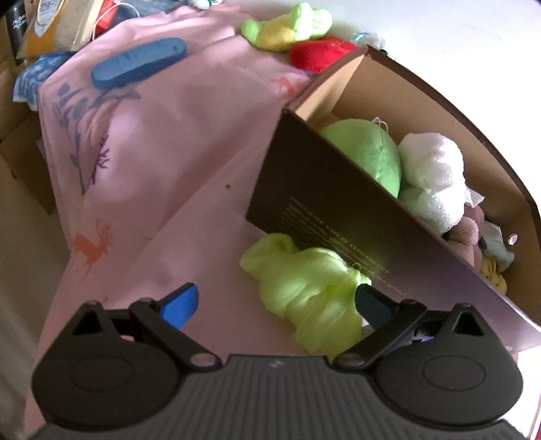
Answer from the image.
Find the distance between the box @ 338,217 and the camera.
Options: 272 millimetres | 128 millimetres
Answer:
128 millimetres
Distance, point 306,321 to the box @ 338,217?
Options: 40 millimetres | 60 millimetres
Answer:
60 millimetres
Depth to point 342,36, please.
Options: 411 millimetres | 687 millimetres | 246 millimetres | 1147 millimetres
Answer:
411 millimetres
